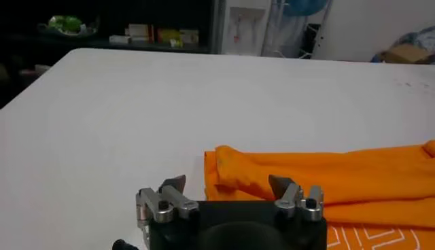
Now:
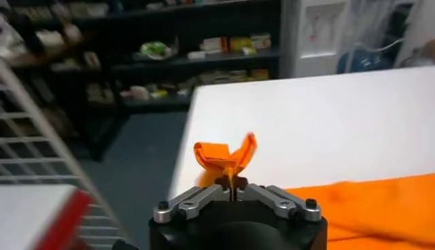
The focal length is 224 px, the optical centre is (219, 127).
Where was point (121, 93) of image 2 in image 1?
[22, 71]
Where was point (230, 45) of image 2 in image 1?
[158, 35]
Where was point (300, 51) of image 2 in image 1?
[224, 49]
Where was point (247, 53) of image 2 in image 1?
[173, 45]
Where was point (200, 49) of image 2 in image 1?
[125, 34]
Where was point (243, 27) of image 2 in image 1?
[173, 19]
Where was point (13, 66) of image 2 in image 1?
out of view
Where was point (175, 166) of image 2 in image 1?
hidden
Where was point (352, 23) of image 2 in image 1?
[274, 34]
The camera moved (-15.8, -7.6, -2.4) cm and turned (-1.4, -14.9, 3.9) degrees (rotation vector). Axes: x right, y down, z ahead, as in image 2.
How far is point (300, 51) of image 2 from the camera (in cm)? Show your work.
Match in image 1: (224, 49)
Lens distortion: small
Without the rotation = (224, 49) rotated by (1.4, 14.9, -3.9) degrees = (278, 37)
Shift in x = 278 − 300 = -22 px
Pixels from centre = 278 − 219 = 59 px
Depth = (focal length × move right − pixels from centre × move ahead) ÷ shift = (224 × (-15.8) − 59 × (-2.4)) ÷ (-22) = (-3539.2 − (-141.6)) ÷ (-22) = -3397.6 ÷ (-22) = 154.4 cm
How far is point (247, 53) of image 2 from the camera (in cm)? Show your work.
Match in image 1: (173, 45)
Lens distortion: small
Without the rotation = (173, 45) rotated by (1.4, 14.9, -3.9) degrees = (226, 42)
Shift in x = 226 − 247 = -21 px
Pixels from centre = 226 − 219 = 7 px
Depth = (focal length × move right − pixels from centre × move ahead) ÷ shift = (224 × (-15.8) − 7 × (-2.4)) ÷ (-21) = (-3539.2 − (-16.8)) ÷ (-21) = -3522.4 ÷ (-21) = 167.7 cm
